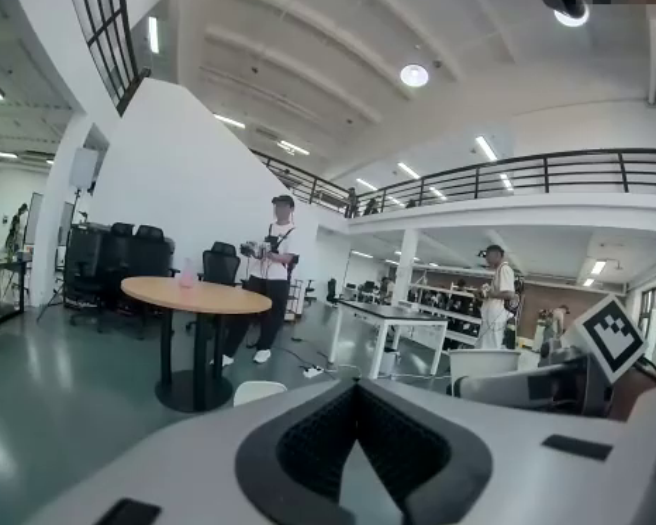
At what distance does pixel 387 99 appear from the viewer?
5219 millimetres

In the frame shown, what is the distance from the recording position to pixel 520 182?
284.0 centimetres

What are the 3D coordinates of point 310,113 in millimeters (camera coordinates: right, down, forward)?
(-654, -4824, 6207)

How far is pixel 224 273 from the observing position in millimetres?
2838

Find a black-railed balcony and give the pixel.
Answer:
[548, 173]

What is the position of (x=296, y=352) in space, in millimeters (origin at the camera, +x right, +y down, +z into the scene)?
(-394, 1073, 2413)

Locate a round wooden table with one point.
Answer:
(193, 294)

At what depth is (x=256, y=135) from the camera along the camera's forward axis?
729.6cm

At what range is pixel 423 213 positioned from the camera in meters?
3.955

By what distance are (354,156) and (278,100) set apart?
3.060m

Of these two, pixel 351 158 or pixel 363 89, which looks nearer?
pixel 363 89

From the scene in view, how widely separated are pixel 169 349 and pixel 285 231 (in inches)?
57.15

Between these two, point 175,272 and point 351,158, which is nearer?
point 175,272

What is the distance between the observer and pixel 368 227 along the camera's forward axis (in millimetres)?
5335

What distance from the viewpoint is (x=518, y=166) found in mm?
2865

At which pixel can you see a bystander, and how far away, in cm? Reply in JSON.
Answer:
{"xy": [278, 272], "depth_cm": 207.7}

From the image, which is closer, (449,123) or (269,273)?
(269,273)

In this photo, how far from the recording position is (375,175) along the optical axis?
25.433ft

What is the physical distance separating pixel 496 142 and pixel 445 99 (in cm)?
204.5

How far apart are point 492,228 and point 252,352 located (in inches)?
161.09
